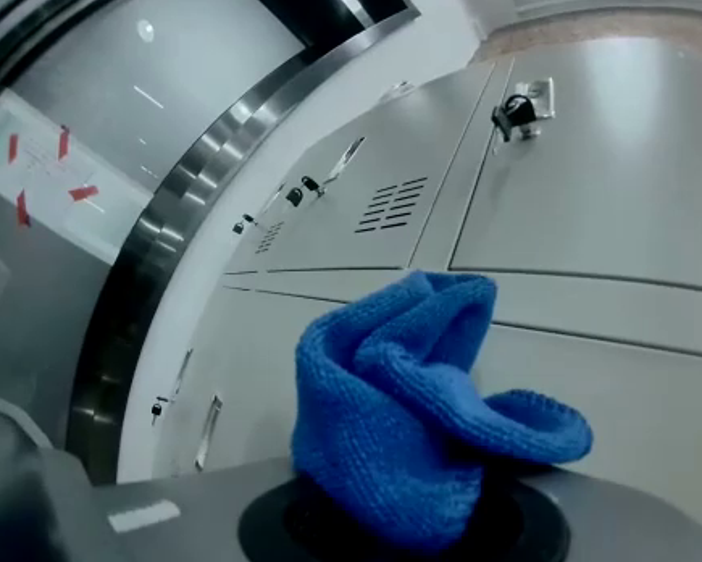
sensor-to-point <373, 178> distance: 29.0 cm
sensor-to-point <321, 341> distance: 7.2 cm
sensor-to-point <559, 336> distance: 7.9 cm
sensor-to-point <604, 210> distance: 8.7 cm
